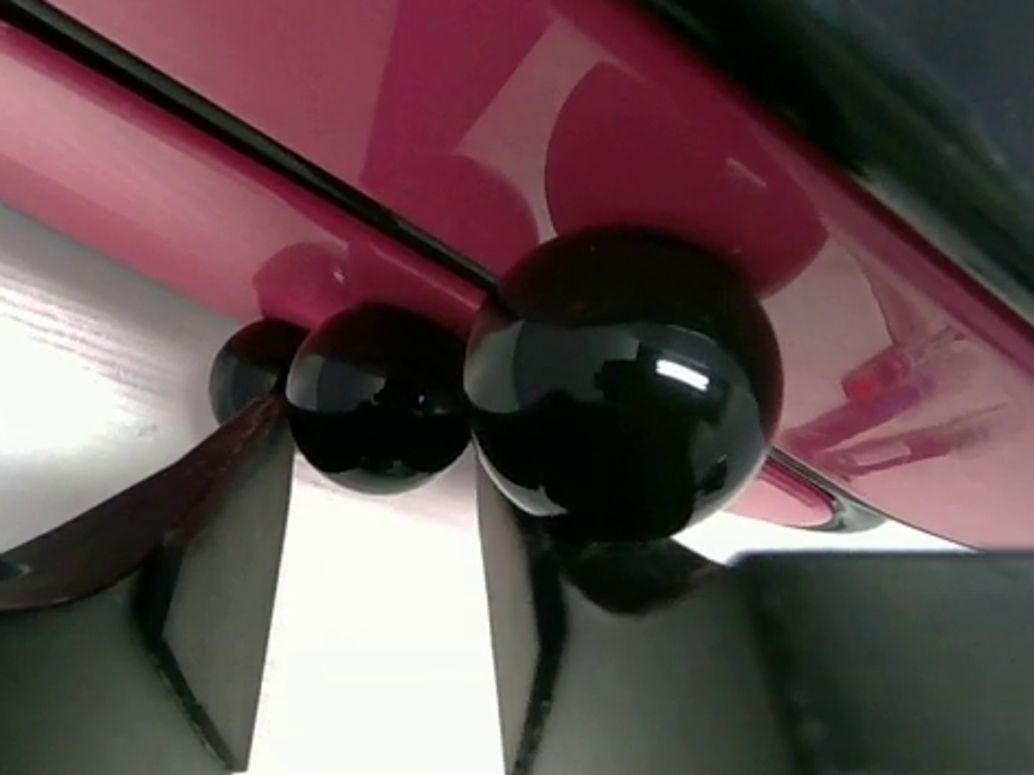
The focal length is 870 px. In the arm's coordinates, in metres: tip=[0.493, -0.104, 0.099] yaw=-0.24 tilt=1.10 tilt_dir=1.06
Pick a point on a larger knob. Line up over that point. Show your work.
Larger knob: at (622, 376)
Where the gripper would land: (380, 419)
Offset right in the picture ≈ -0.008 m (measured parallel to the ground, though from here the point appears right of the landing spot)
Offset up in the picture ≈ 0.002 m
Picture right, in the arm's axes = (cos(yaw), sin(yaw)) = (cos(-0.24), sin(-0.24)) = (0.971, -0.238)
Picture up, in the arm's axes = (-sin(yaw), cos(yaw)) = (0.238, 0.971)
Move = offset right · picture right + offset up · picture up = -0.008 · (0.971, -0.238) + 0.002 · (0.238, 0.971) = (-0.007, 0.004) m
New position = tip + move = (0.493, -0.104) + (-0.007, 0.004) = (0.486, -0.100) m
Length of the move = √((-0.007)² + 0.004²) = 0.008 m
Lined up to begin with (within 0.02 m)? 0.008 < 0.02, so yes
